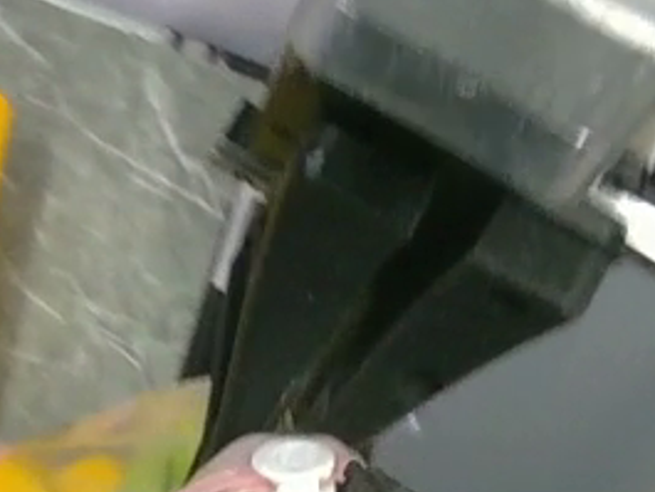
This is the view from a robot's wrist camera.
Q1. For this image, determine the depth of the point at (337, 414). In centimetres, please. Roughly is fine.
A1. 22

Q2. For this image, determine the depth of the point at (270, 426). In centimetres, please. Roughly is fine.
A2. 22

Q3. For this image, determine the depth of the point at (58, 82). In centimetres, please. Roughly is fine.
A3. 76

Q4. For this image, determine the depth of the point at (428, 335). In centimetres, please. Roughly is fine.
A4. 20

Q5. For this image, determine the depth of the point at (510, 389). In centimetres, please. Roughly is fine.
A5. 74

Q6. For this image, determine the depth of the point at (60, 33). In centimetres, please. Roughly is fine.
A6. 79

Q7. Please tell me the depth of the point at (495, 25) as seen from the camera. In centimetres, please. Roughly is fine.
A7. 13

